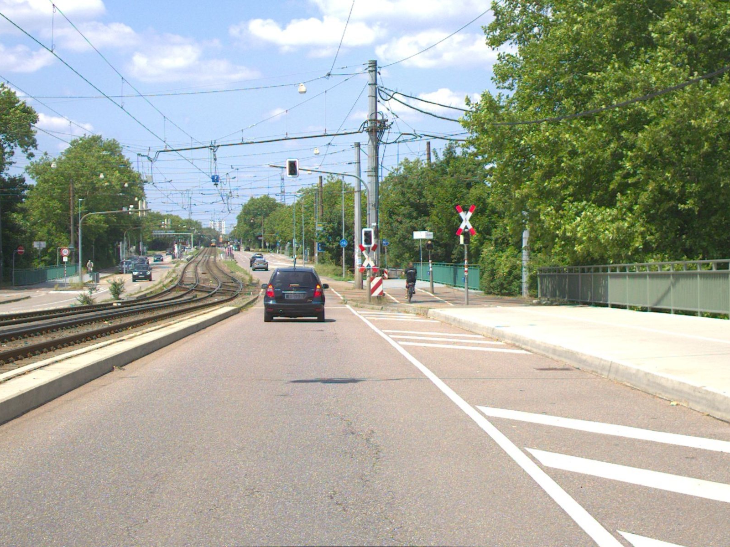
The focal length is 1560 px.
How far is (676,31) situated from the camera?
45.8 meters

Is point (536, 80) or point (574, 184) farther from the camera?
point (536, 80)

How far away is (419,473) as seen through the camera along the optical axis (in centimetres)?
1084

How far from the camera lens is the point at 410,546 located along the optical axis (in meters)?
8.25

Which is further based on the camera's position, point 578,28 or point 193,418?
point 578,28

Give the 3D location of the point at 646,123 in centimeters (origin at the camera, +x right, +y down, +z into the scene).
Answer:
(822, -435, 4573)

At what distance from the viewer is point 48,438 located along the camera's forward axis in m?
12.7

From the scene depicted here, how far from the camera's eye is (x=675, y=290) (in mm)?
37793

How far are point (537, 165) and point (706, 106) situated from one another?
6896 mm

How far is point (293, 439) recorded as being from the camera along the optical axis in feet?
42.1

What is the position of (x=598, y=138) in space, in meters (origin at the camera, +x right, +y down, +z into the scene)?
(6.88, -3.94, 46.10)

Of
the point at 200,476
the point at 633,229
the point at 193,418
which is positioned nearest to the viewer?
the point at 200,476

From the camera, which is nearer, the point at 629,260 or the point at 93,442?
the point at 93,442

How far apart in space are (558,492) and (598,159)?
36702mm

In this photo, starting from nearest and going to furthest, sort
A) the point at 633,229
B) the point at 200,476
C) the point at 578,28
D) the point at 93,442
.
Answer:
the point at 200,476, the point at 93,442, the point at 633,229, the point at 578,28

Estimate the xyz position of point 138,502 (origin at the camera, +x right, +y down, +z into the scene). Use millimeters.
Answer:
(-1387, 1390, 9553)

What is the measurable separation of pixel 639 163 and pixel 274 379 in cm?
2855

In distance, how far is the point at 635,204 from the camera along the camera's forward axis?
4480 centimetres

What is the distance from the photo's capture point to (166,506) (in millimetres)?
9424

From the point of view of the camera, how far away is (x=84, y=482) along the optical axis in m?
10.3

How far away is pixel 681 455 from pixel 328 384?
719 cm

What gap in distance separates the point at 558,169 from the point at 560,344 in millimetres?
21766

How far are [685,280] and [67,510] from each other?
1140 inches
